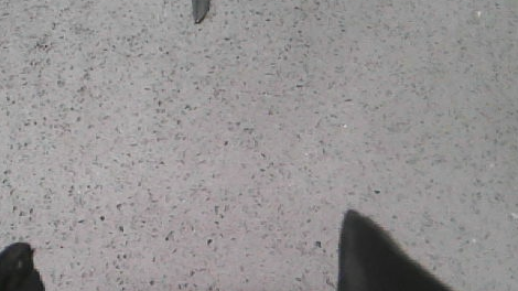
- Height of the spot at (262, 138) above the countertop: 0.0 cm.
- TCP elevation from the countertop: 12.9 cm.
